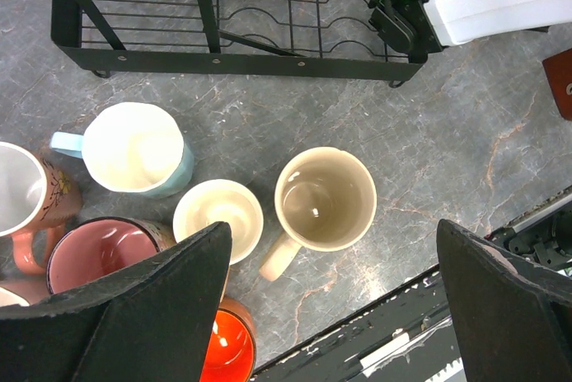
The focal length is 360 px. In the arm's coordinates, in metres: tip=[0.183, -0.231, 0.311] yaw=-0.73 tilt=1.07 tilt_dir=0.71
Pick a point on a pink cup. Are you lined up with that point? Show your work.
Pink cup: at (111, 242)
Going straight down, the gripper lands at: (292, 238)
Offset right in the picture ~ -0.183 m
Offset up in the picture ~ 0.000 m
Picture right, in the arm's axes = (cos(yaw), sin(yaw)) = (cos(-0.73), sin(-0.73)) = (0.745, -0.667)
Picture up, in the arm's axes = (-sin(yaw), cos(yaw)) = (0.667, 0.745)
Move = offset right * picture right + offset up * picture up = -0.183 * (0.745, -0.667) + 0.000 * (0.667, 0.745) = (-0.136, 0.122) m
Goal = tip + move = (0.183, -0.231) + (-0.136, 0.122) = (0.047, -0.109) m
Length of the move = sqrt((-0.136)**2 + 0.122**2) = 0.183 m
Lined up (within 0.02 m)? 0.183 >= 0.02, so no
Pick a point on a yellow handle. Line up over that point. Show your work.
Yellow handle: at (283, 250)
Going straight down, the gripper lands at: (292, 238)
Offset right in the picture ~ -0.006 m
Offset up in the picture ~ -0.010 m
Picture right, in the arm's axes = (cos(yaw), sin(yaw)) = (cos(-0.73), sin(-0.73)) = (0.745, -0.667)
Picture up, in the arm's axes = (-sin(yaw), cos(yaw)) = (0.667, 0.745)
Move = offset right * picture right + offset up * picture up = -0.006 * (0.745, -0.667) + (-0.010) * (0.667, 0.745) = (-0.011, -0.003) m
Goal = tip + move = (0.183, -0.231) + (-0.011, -0.003) = (0.172, -0.234) m
Length of the move = sqrt((-0.011)**2 + (-0.003)**2) = 0.011 m
Already lined up (within 0.02 m)? 0.011 < 0.02, so yes
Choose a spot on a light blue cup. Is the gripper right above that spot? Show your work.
Light blue cup: at (131, 147)
Going straight down, the gripper lands at: (292, 238)
Offset right in the picture ~ -0.166 m
Offset up in the picture ~ 0.102 m
Picture right, in the arm's axes = (cos(yaw), sin(yaw)) = (cos(-0.73), sin(-0.73)) = (0.745, -0.667)
Picture up, in the arm's axes = (-sin(yaw), cos(yaw)) = (0.667, 0.745)
Move = offset right * picture right + offset up * picture up = -0.166 * (0.745, -0.667) + 0.102 * (0.667, 0.745) = (-0.056, 0.187) m
Goal = tip + move = (0.183, -0.231) + (-0.056, 0.187) = (0.127, -0.044) m
Length of the move = sqrt((-0.056)**2 + 0.187**2) = 0.195 m
Lined up (within 0.02 m)? 0.195 >= 0.02, so no
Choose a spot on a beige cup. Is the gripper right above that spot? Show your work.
Beige cup: at (325, 187)
Going straight down, the gripper lands at: (292, 238)
Offset right in the picture ~ 0.052 m
Offset up in the picture ~ 0.065 m
Picture right, in the arm's axes = (cos(yaw), sin(yaw)) = (cos(-0.73), sin(-0.73)) = (0.745, -0.667)
Picture up, in the arm's axes = (-sin(yaw), cos(yaw)) = (0.667, 0.745)
Move = offset right * picture right + offset up * picture up = 0.052 * (0.745, -0.667) + 0.065 * (0.667, 0.745) = (0.082, 0.014) m
Goal = tip + move = (0.183, -0.231) + (0.082, 0.014) = (0.265, -0.217) m
Length of the move = sqrt(0.082**2 + 0.014**2) = 0.083 m
Lined up (within 0.02 m)? 0.083 >= 0.02, so no
